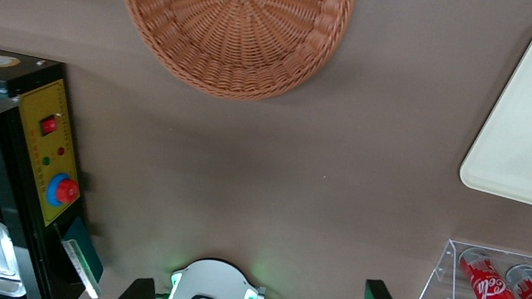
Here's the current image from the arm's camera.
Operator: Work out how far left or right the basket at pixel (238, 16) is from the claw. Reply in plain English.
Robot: Roughly 0.058 m to the left.
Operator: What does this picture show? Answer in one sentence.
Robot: It shows a view of a plain brownish-grey surface with various objects around its edges, including a woven item, a machine with a yellow panel and red cans in a clear container.
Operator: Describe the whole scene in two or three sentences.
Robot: A mostly empty brownish-grey surface fills the middle of the view. A round woven item sits at the top, a black machine with a yellow control panel is on the left, and a white flat object with a rounded corner is on the right. Along the bottom are a white rounded device with dark parts on either side, and a clear container holding red cans in the corner.
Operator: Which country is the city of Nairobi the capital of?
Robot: Kenya
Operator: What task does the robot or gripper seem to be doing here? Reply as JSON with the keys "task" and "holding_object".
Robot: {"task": "unclear, possibly moving over a surface to pick or place items", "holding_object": "none clearly visible"}
